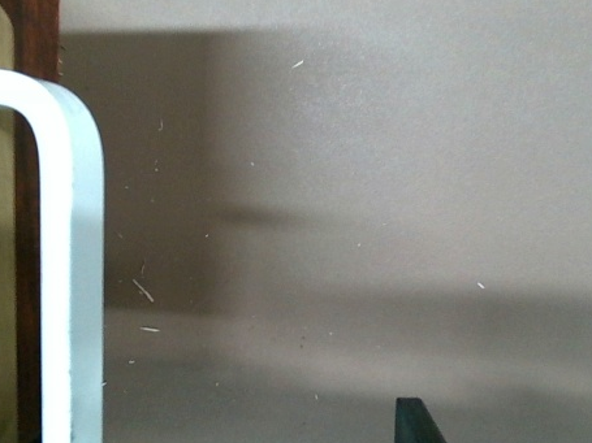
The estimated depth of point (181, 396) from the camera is 27.9 cm.
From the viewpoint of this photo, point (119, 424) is 28.7 cm away.
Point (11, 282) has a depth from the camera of 12.4 cm.
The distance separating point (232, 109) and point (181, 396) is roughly 16.0 cm.
